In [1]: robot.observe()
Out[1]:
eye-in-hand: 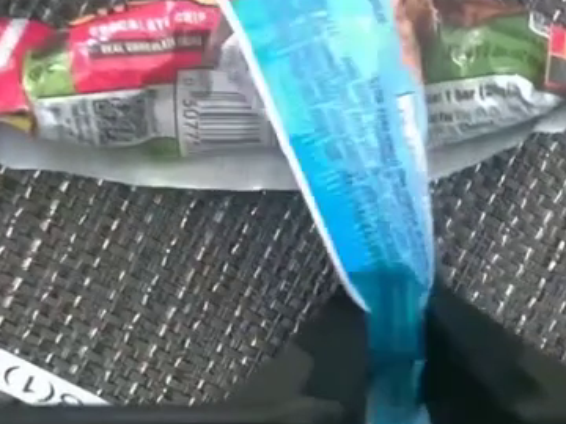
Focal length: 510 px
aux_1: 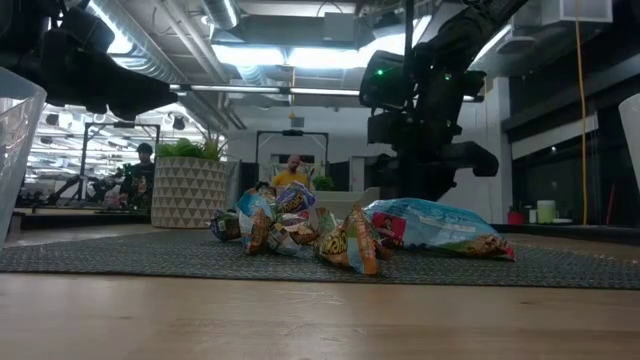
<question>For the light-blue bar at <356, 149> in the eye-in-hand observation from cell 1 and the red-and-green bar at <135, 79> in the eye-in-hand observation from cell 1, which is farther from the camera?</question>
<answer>The red-and-green bar</answer>
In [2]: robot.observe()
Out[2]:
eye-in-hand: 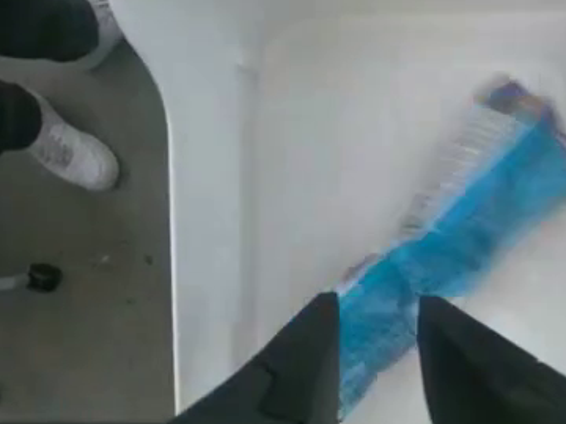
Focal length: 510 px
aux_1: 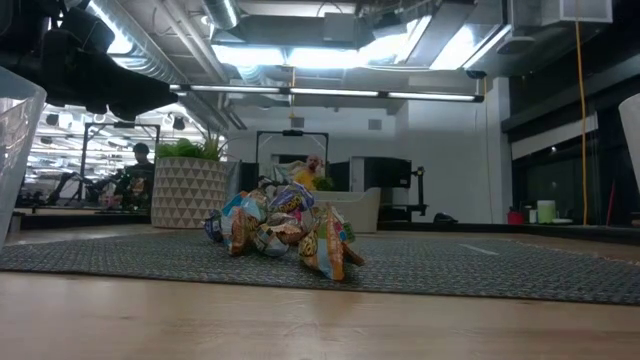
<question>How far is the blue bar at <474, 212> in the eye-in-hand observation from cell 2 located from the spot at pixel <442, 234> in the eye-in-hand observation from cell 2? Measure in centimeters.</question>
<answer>1 cm</answer>
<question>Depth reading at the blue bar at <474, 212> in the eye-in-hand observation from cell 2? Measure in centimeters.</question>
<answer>15 cm</answer>
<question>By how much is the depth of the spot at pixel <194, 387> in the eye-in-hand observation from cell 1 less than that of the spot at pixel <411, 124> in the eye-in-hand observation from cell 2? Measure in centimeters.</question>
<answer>4 cm</answer>
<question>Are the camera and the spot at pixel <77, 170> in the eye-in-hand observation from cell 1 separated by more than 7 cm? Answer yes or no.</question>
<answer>Yes</answer>
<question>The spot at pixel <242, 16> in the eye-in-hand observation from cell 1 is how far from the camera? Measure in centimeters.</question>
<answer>8 cm</answer>
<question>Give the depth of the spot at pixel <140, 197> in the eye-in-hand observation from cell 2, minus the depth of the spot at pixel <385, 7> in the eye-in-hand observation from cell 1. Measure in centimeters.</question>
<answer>99 cm</answer>
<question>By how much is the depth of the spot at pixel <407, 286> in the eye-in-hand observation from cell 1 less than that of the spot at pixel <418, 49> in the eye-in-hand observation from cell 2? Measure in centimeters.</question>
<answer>9 cm</answer>
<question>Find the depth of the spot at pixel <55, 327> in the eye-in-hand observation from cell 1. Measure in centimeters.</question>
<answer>14 cm</answer>
